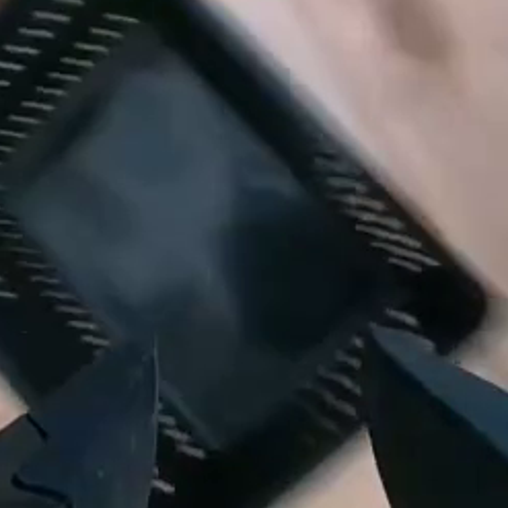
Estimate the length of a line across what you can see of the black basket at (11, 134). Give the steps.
True span ≈ 15.0 cm
Opposite edges: (5, 374), (295, 98)
Span in the image = sqrt((295 - 5)^2 + (374 - 98)^2) = 400 px
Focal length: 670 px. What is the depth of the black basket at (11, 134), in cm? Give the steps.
Depth = focal length * true span / span in the image = 670 * 15.0 / 400 = 25.1 cm
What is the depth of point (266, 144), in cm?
23.3
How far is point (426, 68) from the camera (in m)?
0.221
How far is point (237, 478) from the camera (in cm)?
23.6
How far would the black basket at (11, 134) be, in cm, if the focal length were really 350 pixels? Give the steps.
Depth = focal length * true span / span in the image = 350 * 15.0 / 400 = 13.1 cm
